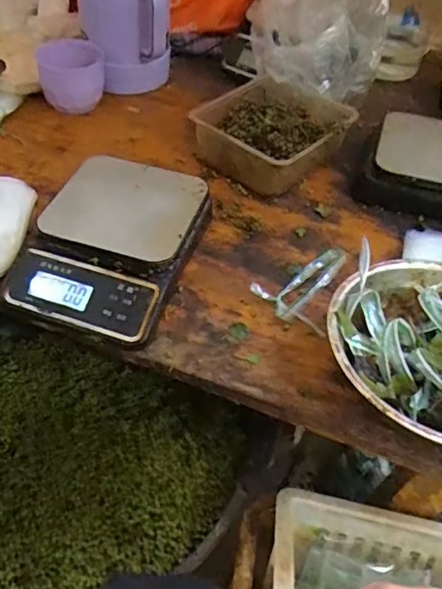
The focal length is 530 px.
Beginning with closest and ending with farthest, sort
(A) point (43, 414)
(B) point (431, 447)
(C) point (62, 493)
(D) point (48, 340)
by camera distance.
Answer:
(B) point (431, 447)
(C) point (62, 493)
(A) point (43, 414)
(D) point (48, 340)

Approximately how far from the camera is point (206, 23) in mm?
958

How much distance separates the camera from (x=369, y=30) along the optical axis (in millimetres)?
775

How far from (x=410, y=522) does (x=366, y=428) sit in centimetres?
15.8

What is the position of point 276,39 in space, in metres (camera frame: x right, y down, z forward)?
(0.078, -0.366, 0.787)

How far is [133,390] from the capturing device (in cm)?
68.3

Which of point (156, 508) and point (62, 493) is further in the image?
point (62, 493)

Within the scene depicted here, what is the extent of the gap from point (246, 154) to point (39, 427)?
421 mm

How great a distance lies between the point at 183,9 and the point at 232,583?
33.93 inches

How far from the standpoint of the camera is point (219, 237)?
1.971 feet

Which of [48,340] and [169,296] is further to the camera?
[48,340]

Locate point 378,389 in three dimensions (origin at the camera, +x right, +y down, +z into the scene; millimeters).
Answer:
(126, 78, 439)

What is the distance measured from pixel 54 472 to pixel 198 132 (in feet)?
1.51

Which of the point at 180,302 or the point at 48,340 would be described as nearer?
the point at 180,302

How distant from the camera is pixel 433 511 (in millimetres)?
538

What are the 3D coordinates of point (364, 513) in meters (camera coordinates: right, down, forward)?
(0.141, 0.220, 0.533)

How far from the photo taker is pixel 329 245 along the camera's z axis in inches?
24.38

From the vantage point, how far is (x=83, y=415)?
637 mm

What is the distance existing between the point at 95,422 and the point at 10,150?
1.200 feet

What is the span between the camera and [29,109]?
29.18 inches

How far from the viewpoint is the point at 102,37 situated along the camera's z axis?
0.83 meters

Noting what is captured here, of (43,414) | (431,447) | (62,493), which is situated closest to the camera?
(431,447)

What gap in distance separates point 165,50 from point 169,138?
0.558ft
